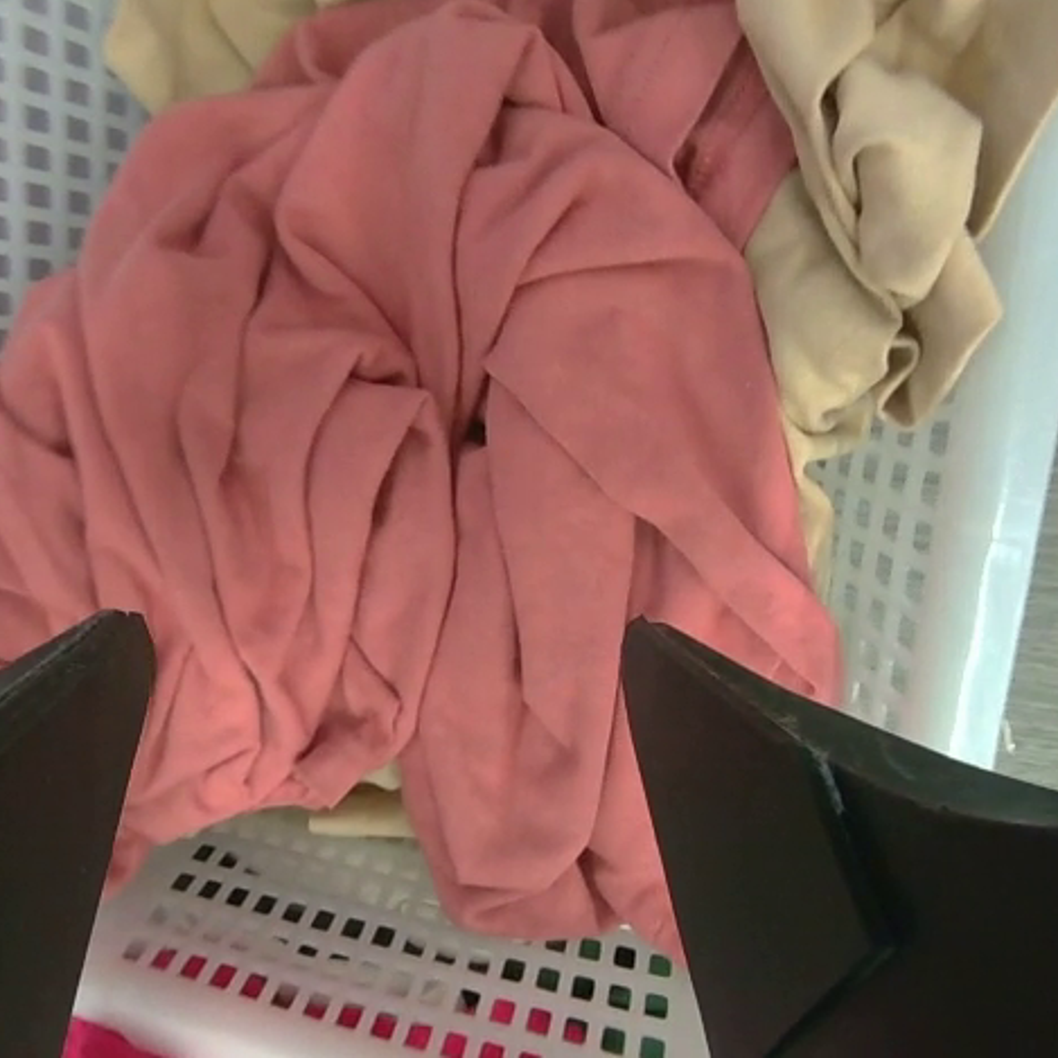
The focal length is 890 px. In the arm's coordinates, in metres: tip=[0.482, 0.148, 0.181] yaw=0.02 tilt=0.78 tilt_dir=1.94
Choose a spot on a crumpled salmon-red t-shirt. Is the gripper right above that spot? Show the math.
Crumpled salmon-red t-shirt: at (402, 427)
Where the gripper would land: (492, 544)
Gap right in the picture ~ -0.023 m
Gap up in the picture ~ 0.029 m
Picture right, in the arm's axes = (cos(yaw), sin(yaw)) = (cos(0.02), sin(0.02)) = (1.000, 0.020)
Picture up, in the arm's axes = (-sin(yaw), cos(yaw)) = (-0.020, 1.000)
Move = gap right * picture right + gap up * picture up = -0.023 * (1.000, 0.020) + 0.029 * (-0.020, 1.000) = (-0.024, 0.029) m
Target = tip + move = (0.482, 0.148) + (-0.024, 0.029) = (0.458, 0.177) m
Distance to move = sqrt((-0.024)**2 + 0.029**2) = 0.038 m
Lined up (within 0.02 m)? 0.038 >= 0.02, so no
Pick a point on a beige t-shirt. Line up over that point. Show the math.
Beige t-shirt: at (878, 179)
Where the gripper would land: (492, 544)
Gap right in the picture ~ 0.077 m
Gap up in the picture ~ 0.077 m
Picture right, in the arm's axes = (cos(yaw), sin(yaw)) = (cos(0.02), sin(0.02)) = (1.000, 0.020)
Picture up, in the arm's axes = (-sin(yaw), cos(yaw)) = (-0.020, 1.000)
Move = gap right * picture right + gap up * picture up = 0.077 * (1.000, 0.020) + 0.077 * (-0.020, 1.000) = (0.075, 0.079) m
Target = tip + move = (0.482, 0.148) + (0.075, 0.079) = (0.557, 0.227) m
Distance to move = sqrt(0.075**2 + 0.079**2) = 0.109 m
Already lined up (within 0.02 m)? 0.109 >= 0.02, so no
